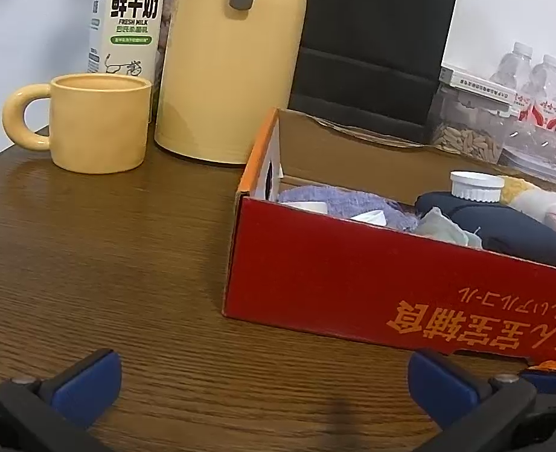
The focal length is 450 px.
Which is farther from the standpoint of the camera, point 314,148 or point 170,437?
point 314,148

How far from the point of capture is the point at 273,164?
1.185ft

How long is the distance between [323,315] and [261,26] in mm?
292

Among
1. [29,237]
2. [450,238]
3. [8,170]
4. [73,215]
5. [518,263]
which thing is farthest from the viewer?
[8,170]

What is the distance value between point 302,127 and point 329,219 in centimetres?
22.7

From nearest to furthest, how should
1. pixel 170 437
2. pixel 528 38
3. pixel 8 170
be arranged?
1. pixel 170 437
2. pixel 8 170
3. pixel 528 38

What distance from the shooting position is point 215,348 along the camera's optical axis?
214 mm

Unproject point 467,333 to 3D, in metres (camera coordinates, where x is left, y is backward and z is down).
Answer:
(-0.105, -0.229, 0.059)

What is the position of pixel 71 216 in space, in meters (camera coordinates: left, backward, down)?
(0.150, -0.304, -0.008)

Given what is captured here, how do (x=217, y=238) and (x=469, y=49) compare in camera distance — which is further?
(x=469, y=49)

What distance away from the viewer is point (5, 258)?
24.1 cm

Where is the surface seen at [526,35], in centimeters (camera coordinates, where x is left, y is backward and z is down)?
(-41.0, -61.3, -31.6)

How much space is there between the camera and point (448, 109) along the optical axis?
0.554 m

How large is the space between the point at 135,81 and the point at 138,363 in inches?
12.33

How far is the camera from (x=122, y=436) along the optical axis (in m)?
0.156

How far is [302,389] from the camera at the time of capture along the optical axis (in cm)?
20.0

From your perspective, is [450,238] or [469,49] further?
[469,49]

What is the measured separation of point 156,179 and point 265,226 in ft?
0.695

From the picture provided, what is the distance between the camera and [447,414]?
0.108m

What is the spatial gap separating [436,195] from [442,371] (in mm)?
227

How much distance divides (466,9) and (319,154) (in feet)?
1.365

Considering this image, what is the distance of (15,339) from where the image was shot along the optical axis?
187 mm

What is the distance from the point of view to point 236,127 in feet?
1.433
